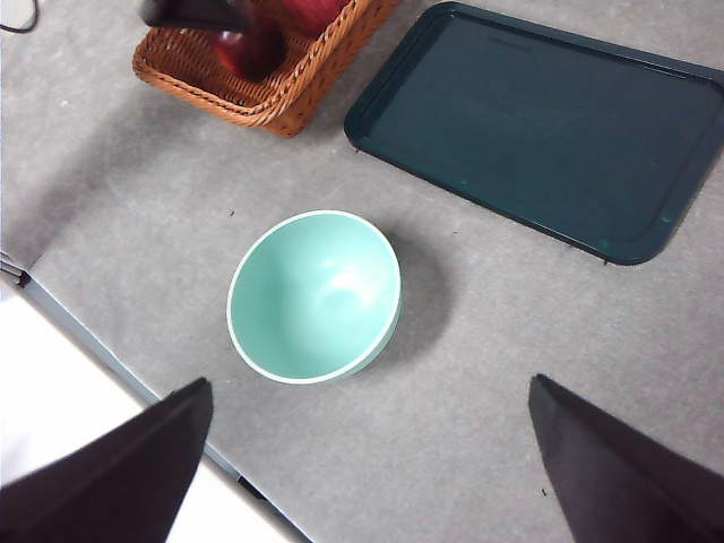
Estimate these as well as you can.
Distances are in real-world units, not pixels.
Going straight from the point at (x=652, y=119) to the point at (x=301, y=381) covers 304 millimetres.
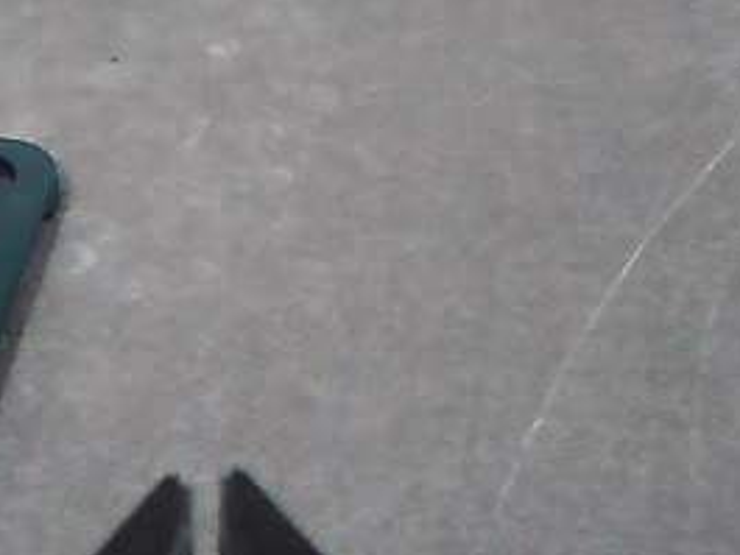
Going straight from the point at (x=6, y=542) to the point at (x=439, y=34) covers 276 millimetres.
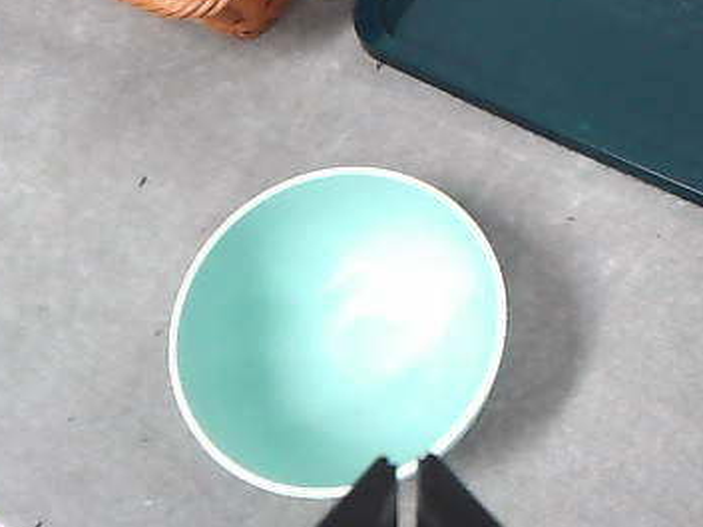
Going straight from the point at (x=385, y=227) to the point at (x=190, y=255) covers 103 millimetres.
